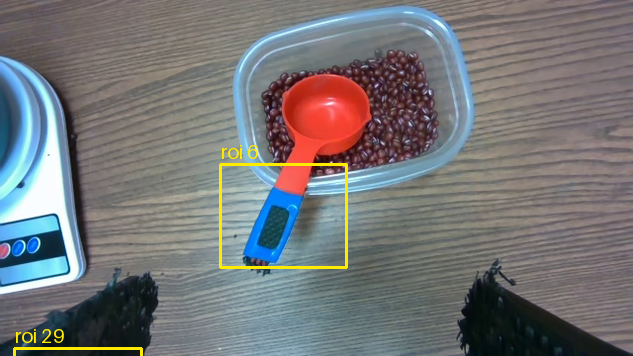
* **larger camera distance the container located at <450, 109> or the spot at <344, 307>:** the spot at <344, 307>
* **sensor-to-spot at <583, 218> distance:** 26.7 cm
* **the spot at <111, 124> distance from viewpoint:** 30.8 cm
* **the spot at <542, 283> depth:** 26.5 cm
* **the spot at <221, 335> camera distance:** 28.3 cm
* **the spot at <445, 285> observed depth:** 27.1 cm
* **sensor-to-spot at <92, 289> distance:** 29.5 cm
